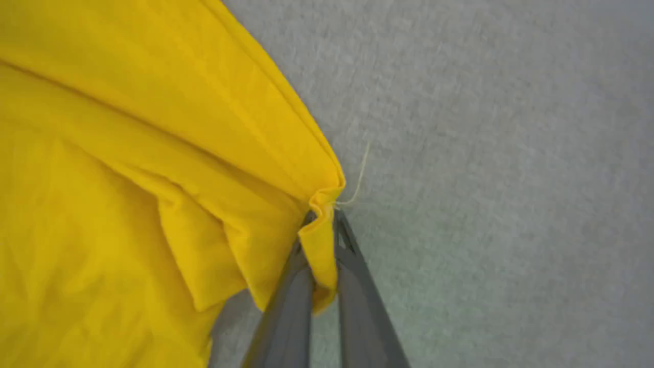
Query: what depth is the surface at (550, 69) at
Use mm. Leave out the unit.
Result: 107
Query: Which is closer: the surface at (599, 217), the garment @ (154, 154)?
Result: garment @ (154, 154)
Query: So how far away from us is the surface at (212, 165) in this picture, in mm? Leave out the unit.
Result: 82
